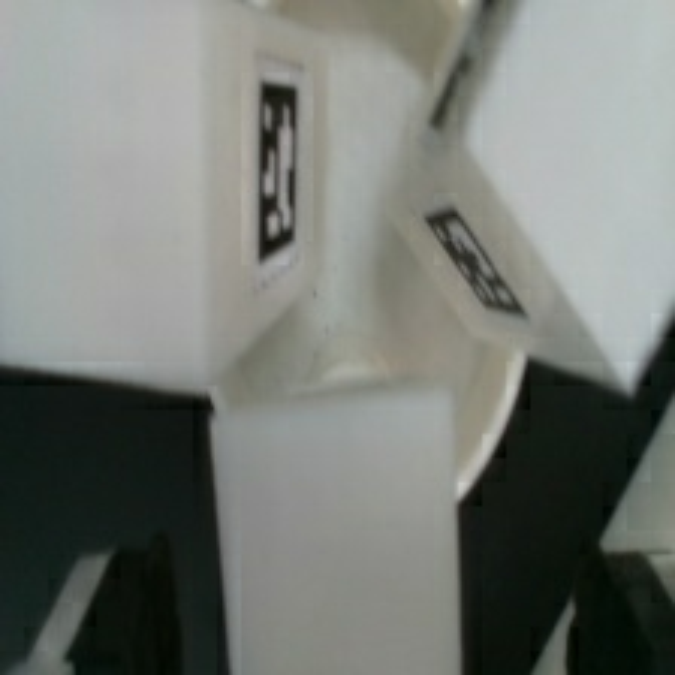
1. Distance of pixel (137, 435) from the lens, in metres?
0.177 m.
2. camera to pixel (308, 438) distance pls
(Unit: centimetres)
6.9 cm.
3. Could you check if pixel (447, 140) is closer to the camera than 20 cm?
Yes.
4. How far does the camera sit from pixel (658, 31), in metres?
0.069 m.
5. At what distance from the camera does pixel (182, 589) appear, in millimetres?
187 mm.
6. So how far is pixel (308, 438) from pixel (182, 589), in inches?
5.5 in.
